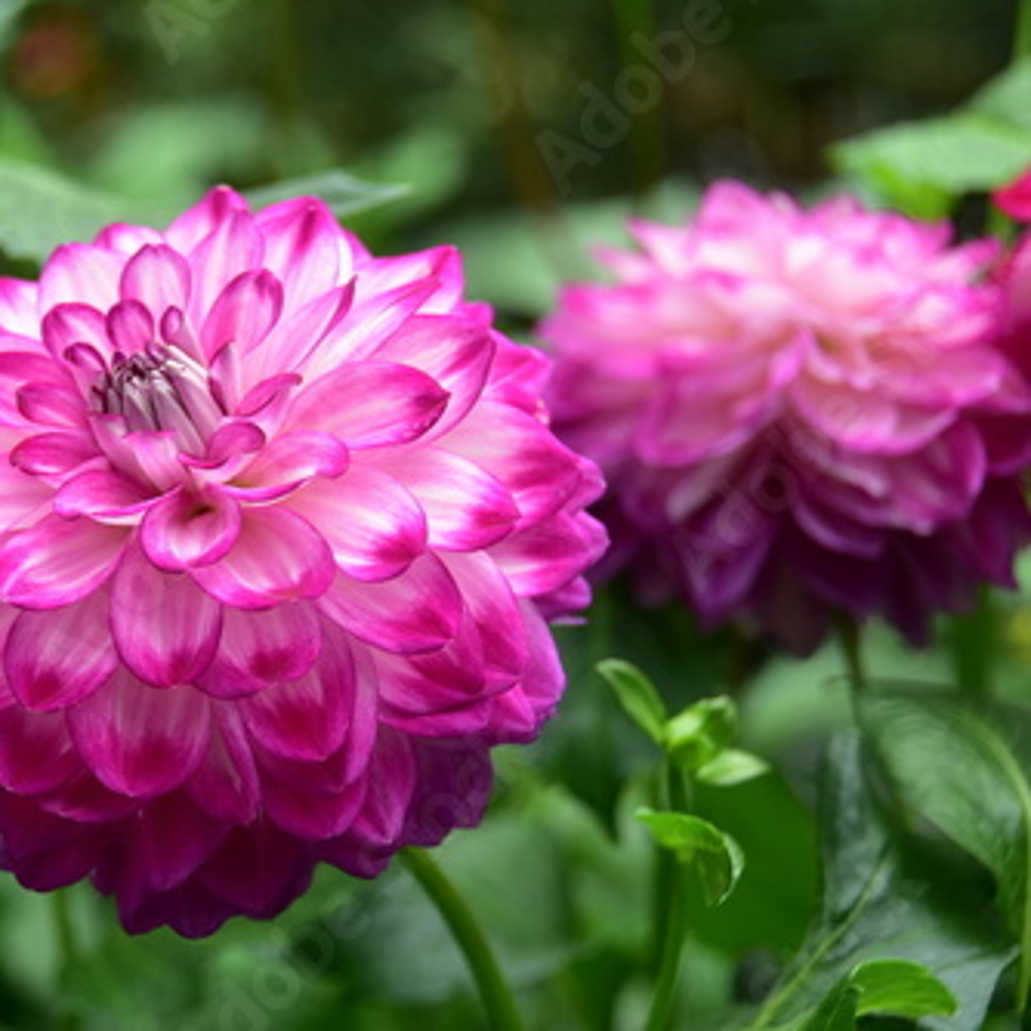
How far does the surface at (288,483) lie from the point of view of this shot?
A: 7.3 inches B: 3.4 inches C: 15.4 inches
C
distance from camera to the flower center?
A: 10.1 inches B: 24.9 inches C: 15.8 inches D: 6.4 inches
C
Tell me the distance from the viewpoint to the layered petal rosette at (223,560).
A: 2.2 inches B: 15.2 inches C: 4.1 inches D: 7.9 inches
B
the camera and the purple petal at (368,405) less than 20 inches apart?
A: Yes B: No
A
